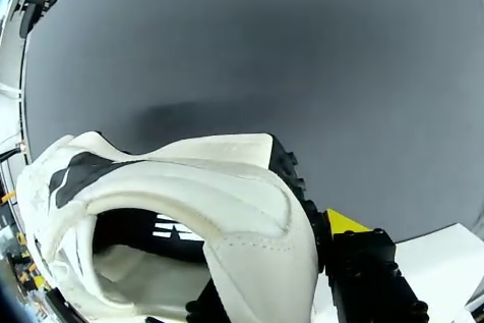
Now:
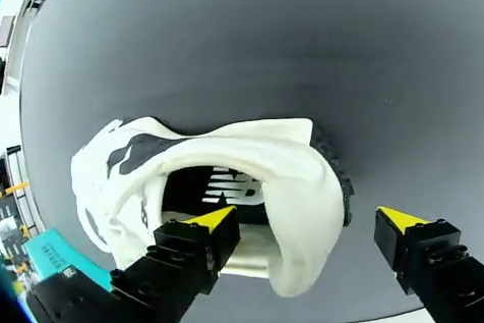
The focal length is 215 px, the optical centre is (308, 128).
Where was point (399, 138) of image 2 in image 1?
[324, 123]
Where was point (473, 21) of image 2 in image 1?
[385, 45]
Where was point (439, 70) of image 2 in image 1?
[352, 82]
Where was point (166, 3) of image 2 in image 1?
[181, 41]
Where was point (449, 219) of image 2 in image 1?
[369, 176]
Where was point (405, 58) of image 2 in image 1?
[328, 77]
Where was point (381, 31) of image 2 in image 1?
[314, 61]
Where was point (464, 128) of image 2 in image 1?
[372, 117]
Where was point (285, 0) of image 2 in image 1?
[258, 45]
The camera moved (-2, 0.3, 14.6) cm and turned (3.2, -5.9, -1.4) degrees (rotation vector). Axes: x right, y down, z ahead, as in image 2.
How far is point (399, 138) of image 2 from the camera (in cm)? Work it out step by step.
In image 1: (324, 123)
Lens distortion: too large to triangulate
Depth ~ 17.3 cm
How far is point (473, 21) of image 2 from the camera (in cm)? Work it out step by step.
In image 1: (385, 45)
Lens distortion: too large to triangulate
Depth ~ 16.2 cm
